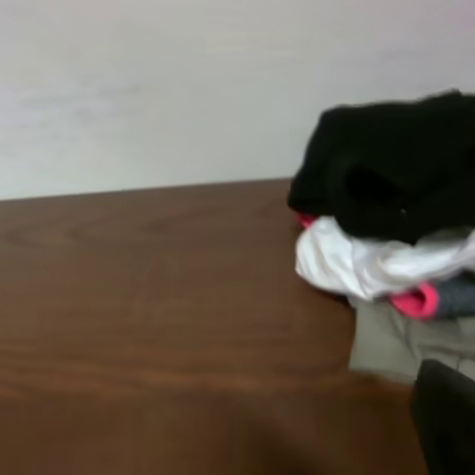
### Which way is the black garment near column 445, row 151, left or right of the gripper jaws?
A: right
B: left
A

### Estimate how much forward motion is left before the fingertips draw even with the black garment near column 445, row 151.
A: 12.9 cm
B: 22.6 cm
B

